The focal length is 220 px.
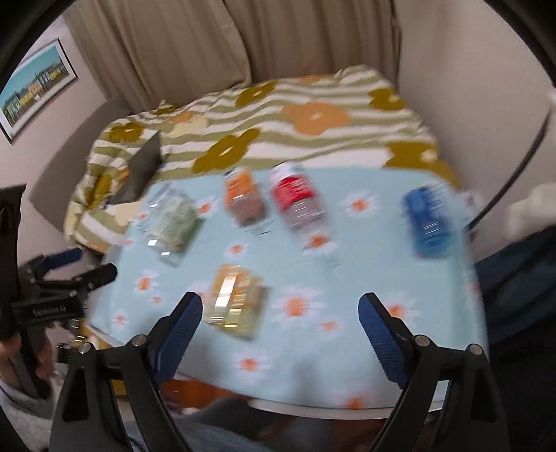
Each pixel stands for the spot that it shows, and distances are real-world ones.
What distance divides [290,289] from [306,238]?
82mm

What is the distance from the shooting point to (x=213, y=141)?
2.995 ft

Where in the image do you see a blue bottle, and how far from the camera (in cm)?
[430,221], 23.5 cm

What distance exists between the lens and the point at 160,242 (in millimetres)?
326

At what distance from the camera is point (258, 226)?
35.9 centimetres

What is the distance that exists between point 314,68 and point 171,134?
1.016 m

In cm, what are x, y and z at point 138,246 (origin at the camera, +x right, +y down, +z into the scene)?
(-30.5, 4.1, 40.0)

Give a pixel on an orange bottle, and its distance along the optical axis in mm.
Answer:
(245, 200), 326 mm

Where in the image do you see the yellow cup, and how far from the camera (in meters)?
(236, 302), 0.235 meters

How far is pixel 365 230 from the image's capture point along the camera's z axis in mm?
313

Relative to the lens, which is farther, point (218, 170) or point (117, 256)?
point (218, 170)

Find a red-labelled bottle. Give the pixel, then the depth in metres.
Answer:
[299,198], 0.294 metres

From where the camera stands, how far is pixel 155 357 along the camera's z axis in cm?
6.0

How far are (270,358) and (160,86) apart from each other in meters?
1.904

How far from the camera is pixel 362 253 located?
0.295 metres

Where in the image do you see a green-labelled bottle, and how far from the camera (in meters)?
(174, 223), 0.338 meters

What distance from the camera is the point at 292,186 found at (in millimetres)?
309

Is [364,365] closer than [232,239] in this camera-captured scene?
Yes

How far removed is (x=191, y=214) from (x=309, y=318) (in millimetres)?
262

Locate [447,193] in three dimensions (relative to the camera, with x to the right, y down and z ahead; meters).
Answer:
(0.302, -0.064, 0.292)

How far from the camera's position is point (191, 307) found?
3.87 inches

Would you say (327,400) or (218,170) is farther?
(218,170)

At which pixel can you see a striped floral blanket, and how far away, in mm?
(278, 132), 769 mm
